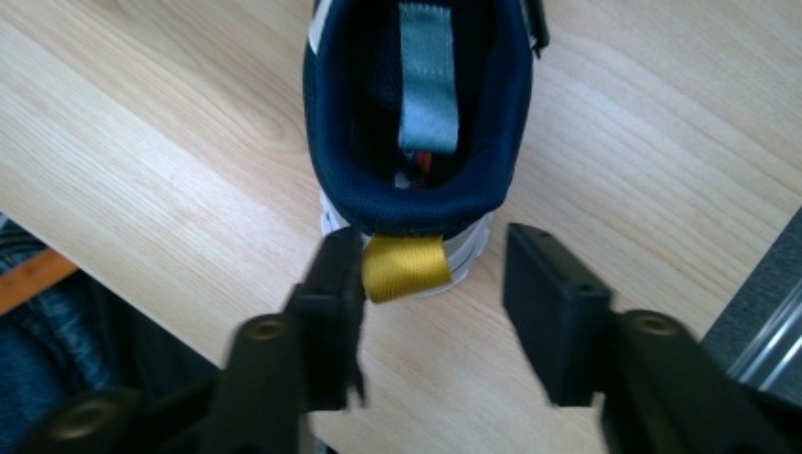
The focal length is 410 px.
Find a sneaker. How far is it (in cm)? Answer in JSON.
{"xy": [418, 65], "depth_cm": 14.7}
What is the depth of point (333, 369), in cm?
7.4
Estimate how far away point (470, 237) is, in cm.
16.7
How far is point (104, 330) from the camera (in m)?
0.26
